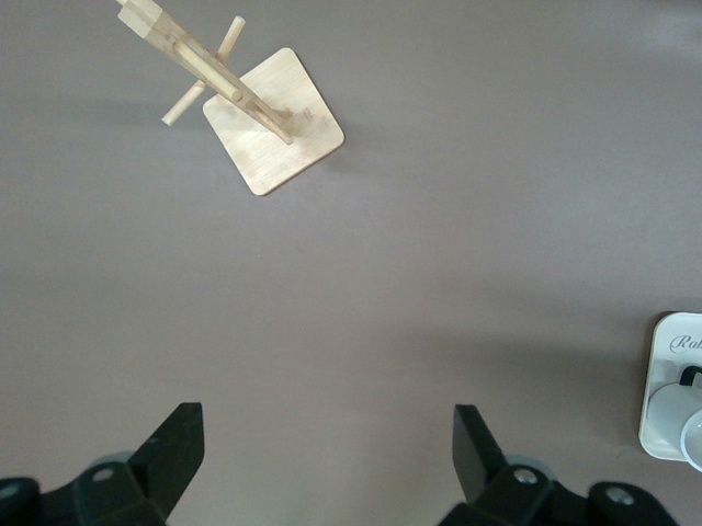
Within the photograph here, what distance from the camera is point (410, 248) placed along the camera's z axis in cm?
63.3

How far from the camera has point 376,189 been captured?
628mm

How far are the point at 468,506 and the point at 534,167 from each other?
600 mm

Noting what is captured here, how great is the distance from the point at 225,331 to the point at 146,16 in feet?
1.55

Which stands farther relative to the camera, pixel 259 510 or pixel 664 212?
pixel 259 510

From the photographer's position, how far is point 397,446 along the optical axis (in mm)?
667

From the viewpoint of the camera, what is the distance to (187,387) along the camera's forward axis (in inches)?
27.13

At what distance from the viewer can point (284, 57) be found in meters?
0.61

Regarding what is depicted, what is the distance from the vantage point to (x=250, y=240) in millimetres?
654

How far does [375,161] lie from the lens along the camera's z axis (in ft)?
2.05

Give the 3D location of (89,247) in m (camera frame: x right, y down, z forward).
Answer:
(-0.427, -0.033, 0.679)

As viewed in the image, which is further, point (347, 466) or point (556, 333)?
point (347, 466)

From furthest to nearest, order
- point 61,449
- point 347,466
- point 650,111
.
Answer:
point 61,449 > point 347,466 > point 650,111

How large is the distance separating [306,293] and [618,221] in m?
0.47

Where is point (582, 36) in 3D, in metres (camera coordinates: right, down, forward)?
(0.315, -0.319, 0.580)

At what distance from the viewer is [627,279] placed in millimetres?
609

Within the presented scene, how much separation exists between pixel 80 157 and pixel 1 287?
0.26 metres

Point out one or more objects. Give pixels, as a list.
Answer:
- cup (691,422)
